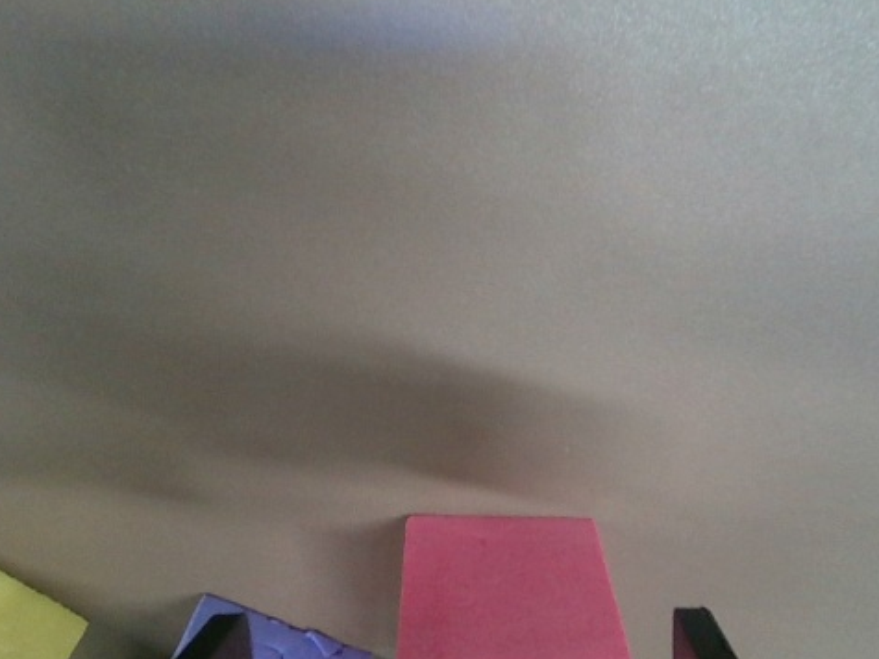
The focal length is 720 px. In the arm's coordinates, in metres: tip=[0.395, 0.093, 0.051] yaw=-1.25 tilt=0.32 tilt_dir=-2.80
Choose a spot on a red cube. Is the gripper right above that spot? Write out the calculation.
Red cube: pixel (513, 641)
Spot straight below the gripper: (471, 475)
Error right in the picture ~ 0.011 m
Error up in the picture ~ -0.017 m
Picture right, in the arm's axes = (cos(yaw), sin(yaw)) = (cos(-1.25), sin(-1.25)) = (0.315, -0.949)
Picture up, in the arm's axes = (-sin(yaw), cos(yaw)) = (0.949, 0.315)
Move = error right * picture right + error up * picture up = 0.011 * (0.315, -0.949) + (-0.017) * (0.949, 0.315) = (-0.013, -0.016) m
Goal = tip + move = (0.395, 0.093) + (-0.013, -0.016) = (0.382, 0.077) m
Length of the move = sqrt((-0.013)**2 + (-0.016)**2) = 0.021 m
Lined up (within 0.02 m)? 0.021 >= 0.02, so no
